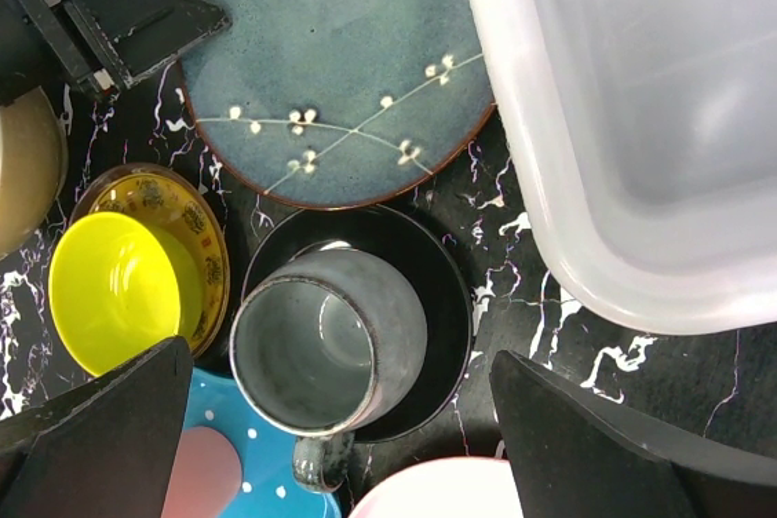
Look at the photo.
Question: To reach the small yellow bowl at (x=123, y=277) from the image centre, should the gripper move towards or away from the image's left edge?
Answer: towards

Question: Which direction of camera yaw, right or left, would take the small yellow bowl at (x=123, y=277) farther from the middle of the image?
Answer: right

